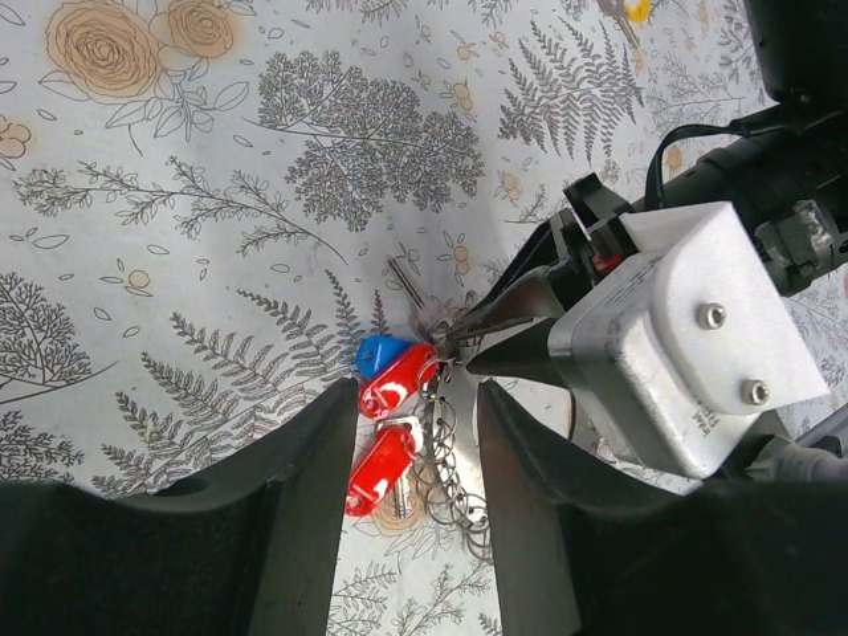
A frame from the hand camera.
Input: Let's figure out how wide the blue key at (378, 351) is.
Output: 23 mm
Input: how far between the blue key at (378, 351) and the red key at (411, 371)
Output: 20 mm
